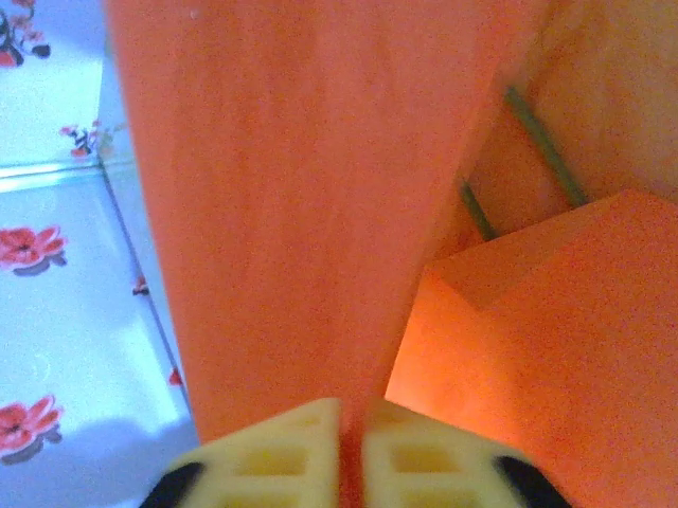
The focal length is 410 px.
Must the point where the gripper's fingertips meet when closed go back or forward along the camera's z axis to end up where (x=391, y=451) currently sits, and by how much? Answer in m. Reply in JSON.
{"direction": "back", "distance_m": 0.024}

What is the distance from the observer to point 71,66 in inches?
20.33

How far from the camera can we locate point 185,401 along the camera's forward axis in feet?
2.374

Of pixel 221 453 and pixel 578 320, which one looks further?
pixel 578 320

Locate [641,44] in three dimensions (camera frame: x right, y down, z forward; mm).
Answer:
(84, -59, 115)

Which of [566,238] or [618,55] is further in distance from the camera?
[566,238]

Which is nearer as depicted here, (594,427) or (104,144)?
(594,427)

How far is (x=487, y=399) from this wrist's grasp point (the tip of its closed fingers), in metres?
0.117

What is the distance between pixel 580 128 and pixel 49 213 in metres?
0.808

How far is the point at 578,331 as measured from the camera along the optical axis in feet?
0.481

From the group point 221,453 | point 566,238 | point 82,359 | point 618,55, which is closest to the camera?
point 221,453

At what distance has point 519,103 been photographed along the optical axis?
0.145 m

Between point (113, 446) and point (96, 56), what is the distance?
57.5 centimetres

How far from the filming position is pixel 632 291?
0.130 metres

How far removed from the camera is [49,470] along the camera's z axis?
1.973ft

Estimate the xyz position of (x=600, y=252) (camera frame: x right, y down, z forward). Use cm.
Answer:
(8.5, -0.1, 13.4)

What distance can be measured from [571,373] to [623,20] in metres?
0.117

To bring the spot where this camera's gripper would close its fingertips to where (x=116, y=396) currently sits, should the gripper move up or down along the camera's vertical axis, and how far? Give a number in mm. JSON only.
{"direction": "down", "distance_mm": 197}

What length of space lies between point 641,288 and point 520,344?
5.0 centimetres

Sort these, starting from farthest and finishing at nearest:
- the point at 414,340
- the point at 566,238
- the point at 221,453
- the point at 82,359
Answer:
the point at 82,359 → the point at 414,340 → the point at 566,238 → the point at 221,453

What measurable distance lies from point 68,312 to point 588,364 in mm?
753

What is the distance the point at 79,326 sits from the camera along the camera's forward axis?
67.4 centimetres

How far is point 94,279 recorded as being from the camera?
0.706 m

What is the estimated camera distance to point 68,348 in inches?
25.85

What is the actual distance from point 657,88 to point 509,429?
0.141m

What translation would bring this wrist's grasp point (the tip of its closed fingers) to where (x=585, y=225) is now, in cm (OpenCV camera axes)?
(7.9, -4.6, 4.3)

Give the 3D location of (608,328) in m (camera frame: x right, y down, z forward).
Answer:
(0.090, 0.025, 0.138)
